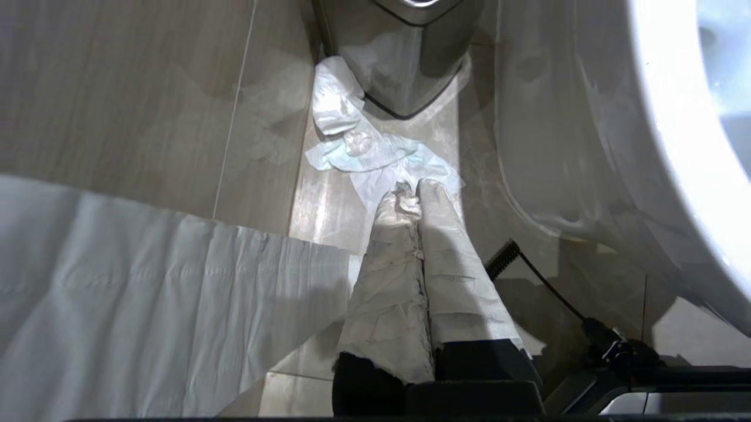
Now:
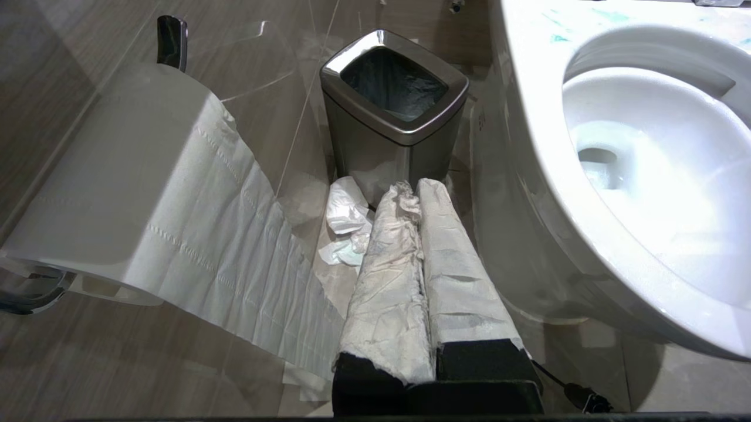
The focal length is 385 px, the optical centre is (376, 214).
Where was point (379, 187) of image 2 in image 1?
[378, 71]
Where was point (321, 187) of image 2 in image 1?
[304, 69]
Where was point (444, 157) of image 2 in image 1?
[465, 29]
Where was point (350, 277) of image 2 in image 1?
[344, 185]
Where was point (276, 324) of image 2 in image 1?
[228, 364]
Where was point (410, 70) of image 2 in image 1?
out of view
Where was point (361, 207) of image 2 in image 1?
[355, 99]
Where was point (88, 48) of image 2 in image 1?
out of view
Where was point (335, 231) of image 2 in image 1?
[324, 131]
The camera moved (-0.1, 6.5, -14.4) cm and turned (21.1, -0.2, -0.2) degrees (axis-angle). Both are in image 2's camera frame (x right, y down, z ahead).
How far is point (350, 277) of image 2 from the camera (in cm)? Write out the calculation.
Same point in image 1: (344, 185)
Lens distortion: small
Without the rotation = (344, 185) rotated by (-21.1, 0.2, 0.2) degrees = (344, 330)
Shift in y = 330 − 277 = 53 px
Pixels from centre = 330 − 214 = 116 px
Depth = (focal length × move down − pixels from centre × move ahead) ÷ shift = (385 × 6.5 − 116 × (-14.4)) ÷ 53 = (2502.5 − (-1670.4)) ÷ 53 = 4172.9 ÷ 53 = 78.7 cm
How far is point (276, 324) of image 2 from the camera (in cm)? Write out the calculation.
Same point in image 1: (228, 364)
Lens distortion: small
Without the rotation = (228, 364) rotated by (-21.1, 0.2, 0.2) degrees = (190, 564)
Shift in y = 564 − 324 = 240 px
Pixels from centre = 564 − 214 = 350 px
Depth = (focal length × move down − pixels from centre × move ahead) ÷ shift = (385 × 6.5 − 350 × (-14.4)) ÷ 240 = (2502.5 − (-5040)) ÷ 240 = 7542.5 ÷ 240 = 31.4 cm
